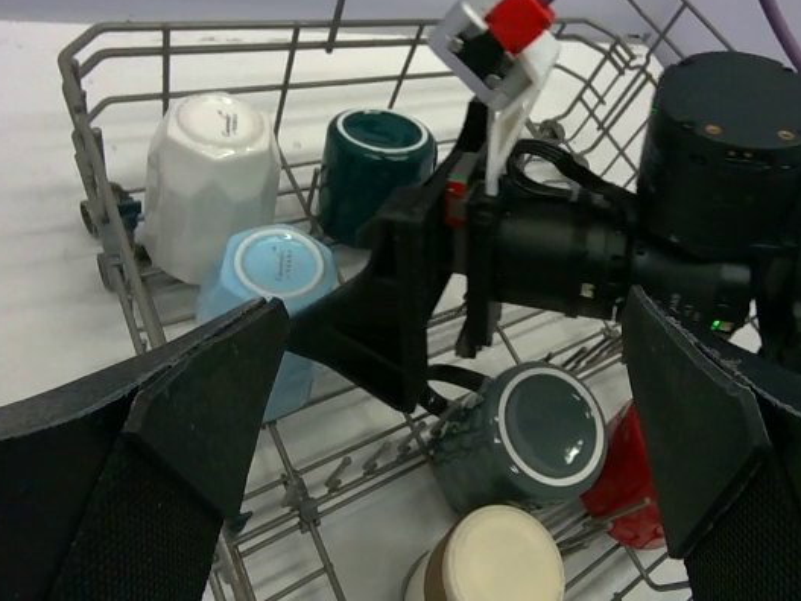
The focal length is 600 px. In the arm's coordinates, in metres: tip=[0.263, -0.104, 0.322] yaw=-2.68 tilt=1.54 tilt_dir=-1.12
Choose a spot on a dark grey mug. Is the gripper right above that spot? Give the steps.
Dark grey mug: at (538, 437)
Spot straight below the gripper: (277, 567)
Offset right in the image ≈ 0.121 m
Offset up in the image ≈ 0.057 m
Image right, in the arm's axes = (cos(yaw), sin(yaw)) = (cos(-2.68), sin(-2.68)) = (-0.895, -0.445)
Image up, in the arm's axes = (-sin(yaw), cos(yaw)) = (0.445, -0.895)
Move = offset right · image right + offset up · image up = 0.121 · (-0.895, -0.445) + 0.057 · (0.445, -0.895) = (-0.083, -0.105) m
Target = tip + move = (0.263, -0.104) + (-0.083, -0.105) = (0.180, -0.209) m
Distance to move = √((-0.083)² + (-0.105)²) = 0.134 m
Lined up (within 0.02 m)? 0.134 ≥ 0.02, so no
